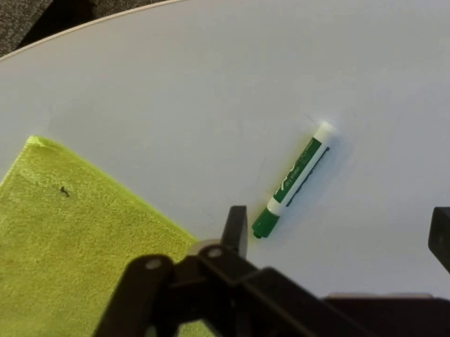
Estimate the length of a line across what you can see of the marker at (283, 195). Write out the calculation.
Actual span ≈ 12.2 cm
Edge pixels: (255, 236), (332, 127)
Span in the image = sqrt((332 - 255)^2 + (236 - 127)^2) = 133 px
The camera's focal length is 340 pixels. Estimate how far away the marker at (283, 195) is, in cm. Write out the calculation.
Depth = focal length * actual span / span in the image = 340 * 12.2 / 133 = 31.2 cm
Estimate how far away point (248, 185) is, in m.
0.312
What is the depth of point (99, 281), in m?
0.323
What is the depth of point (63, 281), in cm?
31.8
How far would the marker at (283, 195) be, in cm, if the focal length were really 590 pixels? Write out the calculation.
Depth = focal length * actual span / span in the image = 590 * 12.2 / 133 = 54.1 cm
